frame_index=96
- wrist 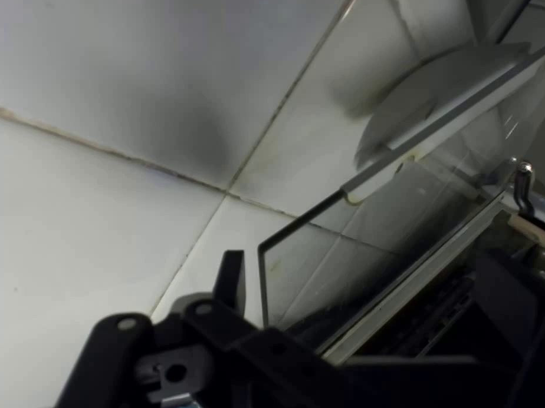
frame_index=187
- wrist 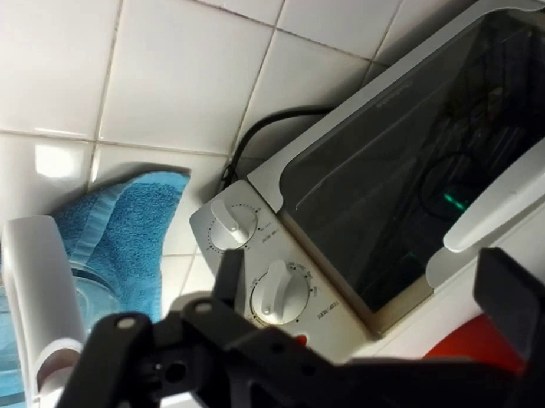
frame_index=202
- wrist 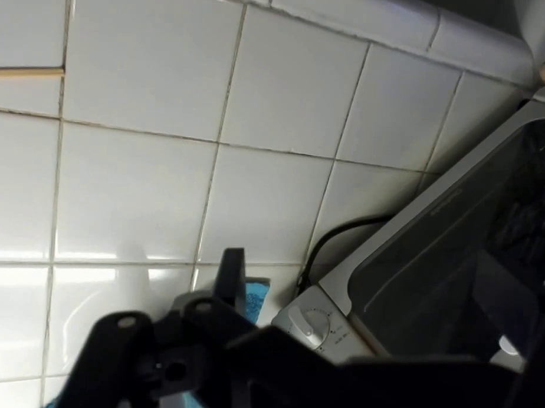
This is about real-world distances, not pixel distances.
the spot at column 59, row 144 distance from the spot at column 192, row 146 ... 93 mm
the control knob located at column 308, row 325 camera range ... 362 mm
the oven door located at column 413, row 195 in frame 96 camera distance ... 315 mm
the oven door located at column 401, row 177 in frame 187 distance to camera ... 459 mm
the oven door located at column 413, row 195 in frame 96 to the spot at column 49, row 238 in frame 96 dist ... 250 mm
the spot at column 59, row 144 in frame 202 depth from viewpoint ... 305 mm
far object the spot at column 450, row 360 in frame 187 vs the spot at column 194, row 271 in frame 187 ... the spot at column 194, row 271 in frame 187
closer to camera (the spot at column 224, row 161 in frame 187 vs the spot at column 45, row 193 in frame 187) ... the spot at column 45, row 193 in frame 187
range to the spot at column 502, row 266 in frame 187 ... 140 mm
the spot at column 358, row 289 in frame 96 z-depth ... 347 mm
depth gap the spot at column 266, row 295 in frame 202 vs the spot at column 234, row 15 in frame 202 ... 122 mm
